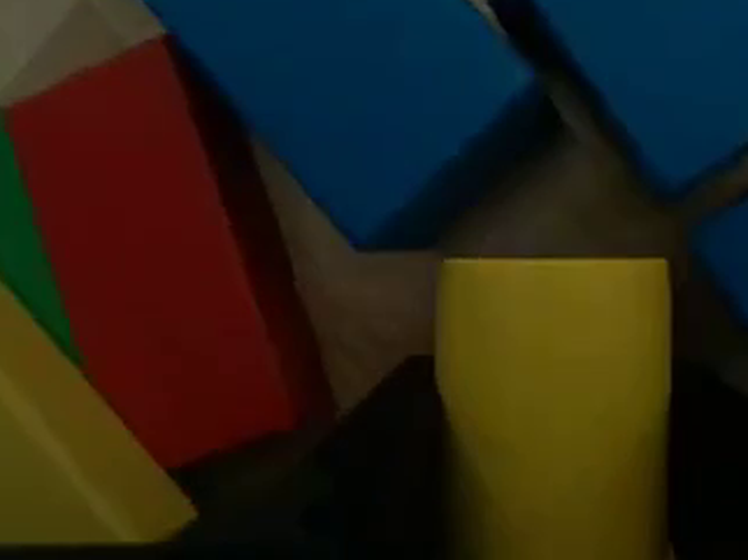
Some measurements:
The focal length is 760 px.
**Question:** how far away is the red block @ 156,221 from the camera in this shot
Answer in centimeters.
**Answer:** ~10.0 cm

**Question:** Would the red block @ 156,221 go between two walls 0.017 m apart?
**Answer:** no

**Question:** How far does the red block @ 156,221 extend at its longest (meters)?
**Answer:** ~0.054 m

